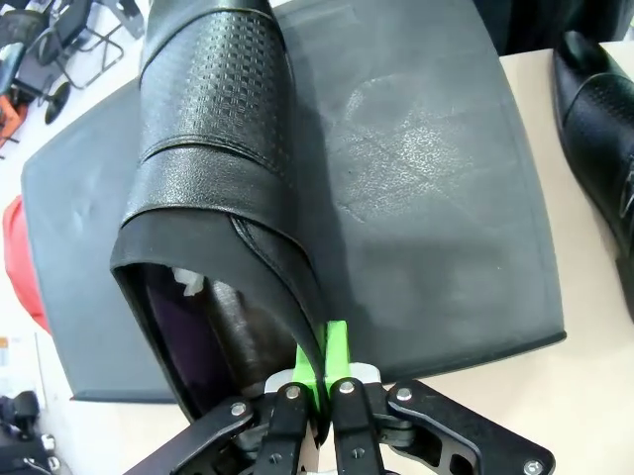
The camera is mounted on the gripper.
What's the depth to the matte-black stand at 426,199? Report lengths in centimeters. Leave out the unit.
19.1

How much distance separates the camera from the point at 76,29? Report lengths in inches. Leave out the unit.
56.6

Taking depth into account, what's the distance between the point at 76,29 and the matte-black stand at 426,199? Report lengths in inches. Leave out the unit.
88.3

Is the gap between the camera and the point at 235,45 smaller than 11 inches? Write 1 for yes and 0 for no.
1

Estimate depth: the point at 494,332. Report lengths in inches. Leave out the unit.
7.4

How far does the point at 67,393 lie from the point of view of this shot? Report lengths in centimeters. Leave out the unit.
159.6

